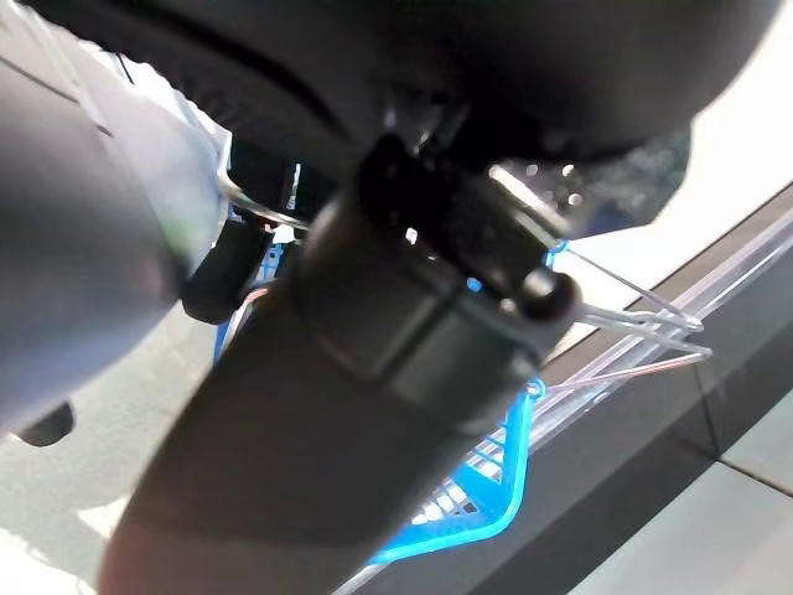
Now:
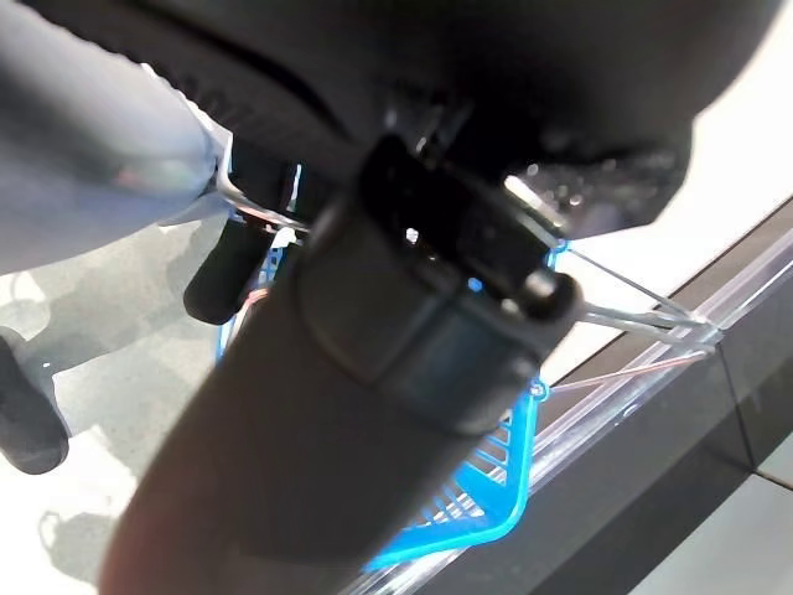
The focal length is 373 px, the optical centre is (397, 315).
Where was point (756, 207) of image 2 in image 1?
[735, 208]
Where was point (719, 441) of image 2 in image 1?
[684, 430]
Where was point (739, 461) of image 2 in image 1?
[704, 449]
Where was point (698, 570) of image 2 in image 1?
[659, 548]
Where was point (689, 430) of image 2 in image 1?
[656, 418]
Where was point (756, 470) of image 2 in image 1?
[720, 458]
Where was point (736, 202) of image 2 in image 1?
[716, 203]
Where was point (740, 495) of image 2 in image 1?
[702, 481]
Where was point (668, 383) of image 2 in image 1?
[637, 373]
